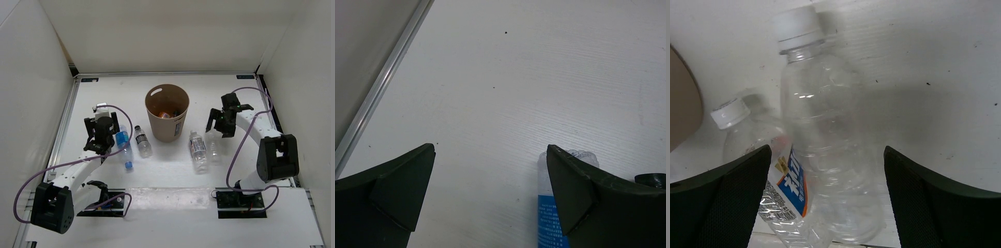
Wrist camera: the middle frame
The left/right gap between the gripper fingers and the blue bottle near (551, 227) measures 5.6 cm to the right.
